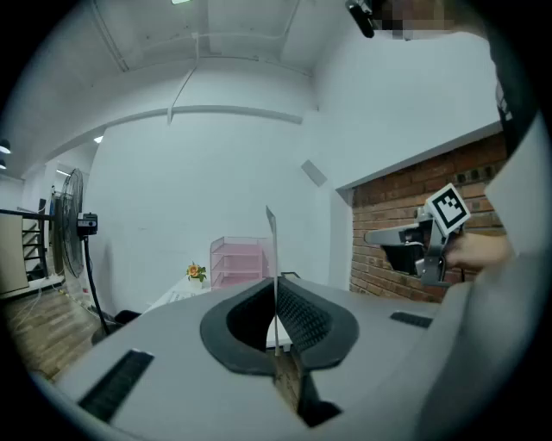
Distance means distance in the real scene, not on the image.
The direct distance between the spot at (361,276) and the spot at (273,174) works out to 39 inches.
The vector from the spot at (328,209) to the spot at (158,232) has a length of 49 inches.
The spot at (366,196) lies at roughly 31 inches from the camera.
